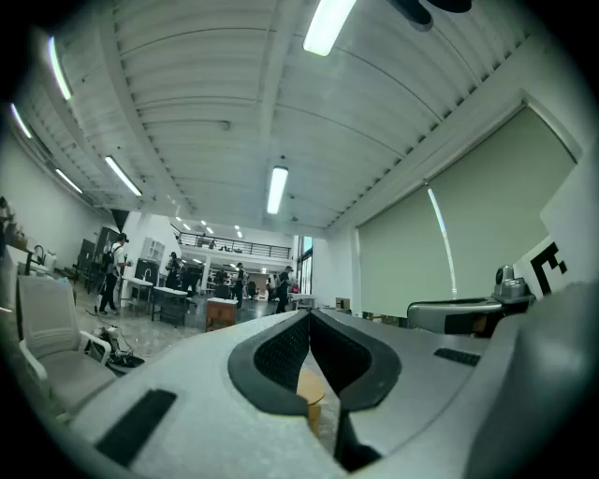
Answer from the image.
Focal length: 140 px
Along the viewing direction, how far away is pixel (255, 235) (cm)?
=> It's about 585.3 cm away.
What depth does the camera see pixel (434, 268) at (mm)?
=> The camera is 1392 mm from pixel (434, 268).
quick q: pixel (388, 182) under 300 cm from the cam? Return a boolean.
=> true
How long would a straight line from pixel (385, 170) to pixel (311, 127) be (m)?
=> 1.305 m
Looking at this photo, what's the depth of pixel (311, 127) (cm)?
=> Its depth is about 140.4 cm.
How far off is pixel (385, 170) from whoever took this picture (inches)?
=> Maybe 75.3 in.
